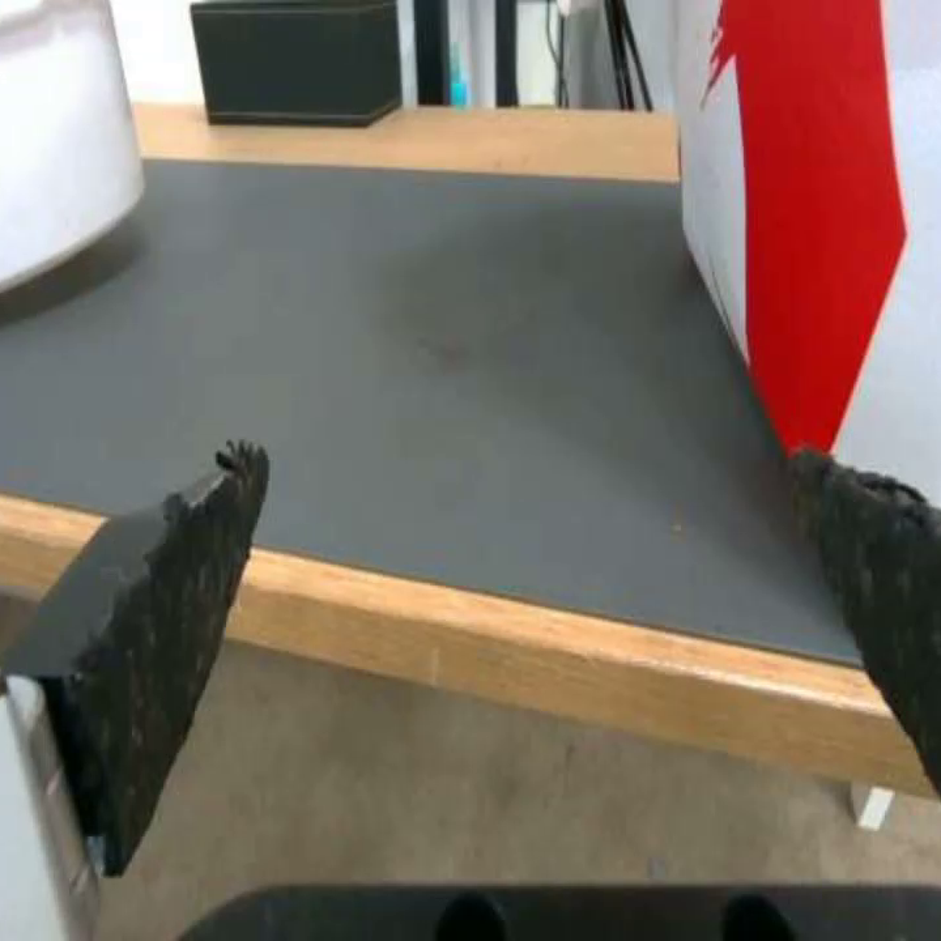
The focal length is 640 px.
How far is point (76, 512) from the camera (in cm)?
24.2
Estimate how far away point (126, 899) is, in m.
0.932
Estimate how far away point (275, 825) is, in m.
1.001
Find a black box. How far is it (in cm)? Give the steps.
Position in the image: (279, 60)
Edges: (200, 63), (399, 63)
Apparent size = 399 - 200 = 199 px
Real size ≈ 22.4 cm
Distance from the camera = focal length * real size / apparent size = 640 * 22.4 / 199 = 72.0 cm
